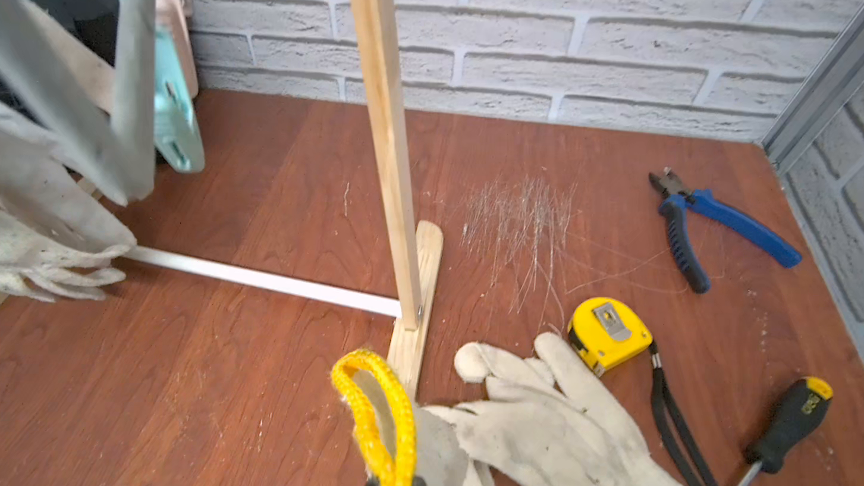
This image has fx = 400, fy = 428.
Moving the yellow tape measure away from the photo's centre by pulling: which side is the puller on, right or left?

Right

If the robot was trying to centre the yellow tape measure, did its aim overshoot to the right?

No

